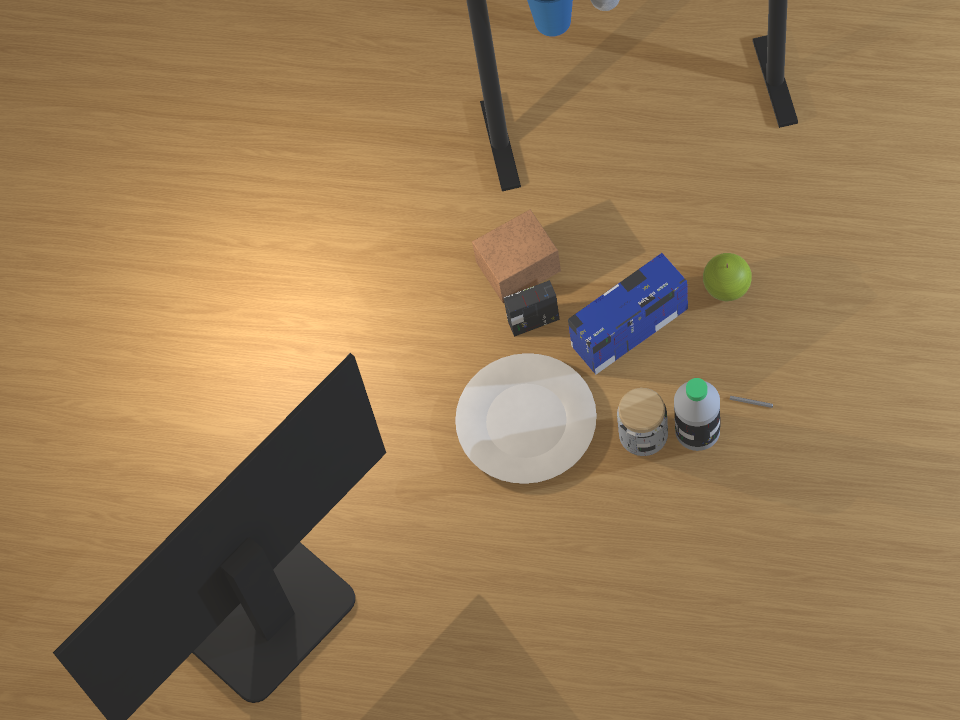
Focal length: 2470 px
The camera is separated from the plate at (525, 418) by 11.8 ft.
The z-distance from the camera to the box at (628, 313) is 11.7 ft.
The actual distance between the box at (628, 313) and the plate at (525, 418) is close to 0.7 ft.
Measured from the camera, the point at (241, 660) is 11.4 ft away.
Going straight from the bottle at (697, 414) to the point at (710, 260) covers 0.9 ft.
